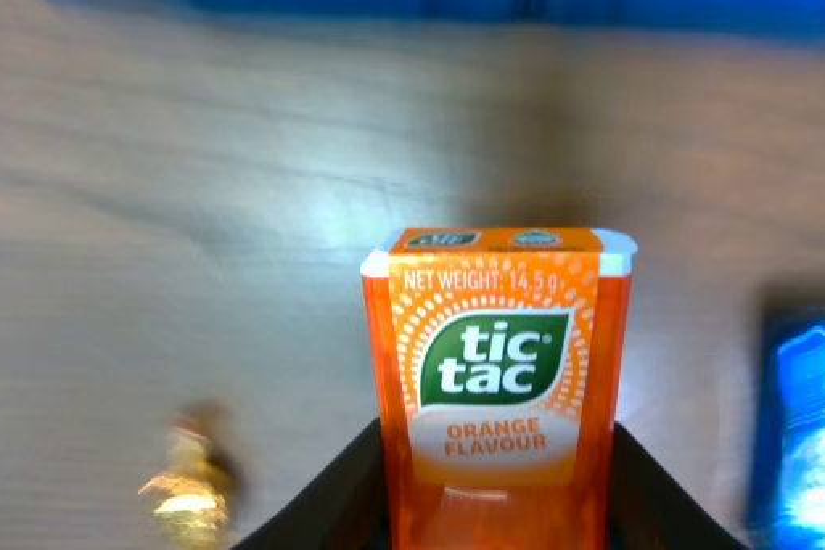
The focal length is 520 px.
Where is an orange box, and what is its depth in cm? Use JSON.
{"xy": [496, 301], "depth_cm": 6.7}
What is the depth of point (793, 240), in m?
0.143
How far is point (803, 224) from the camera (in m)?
0.142
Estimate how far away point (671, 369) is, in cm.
14.8
